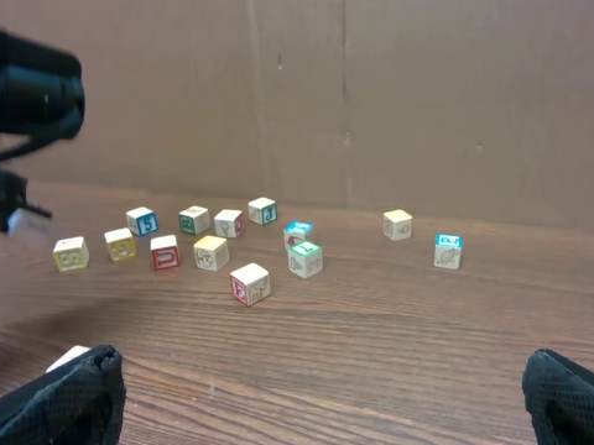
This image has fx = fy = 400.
**Question:** What's the remaining forward stroke to the red-marked white cube seen at (165, 242)? [centimeters]
**Answer:** About 36 centimeters.

**Question:** Must the jaws be moved left so they line up with the lettered cube seen at (250, 277)? True or false?
**Answer:** True.

**Question:** How much do the fingers need to go left or right to get in line with the red-marked white cube seen at (165, 242)? [centimeters]
**Answer:** Left by 21 centimeters.

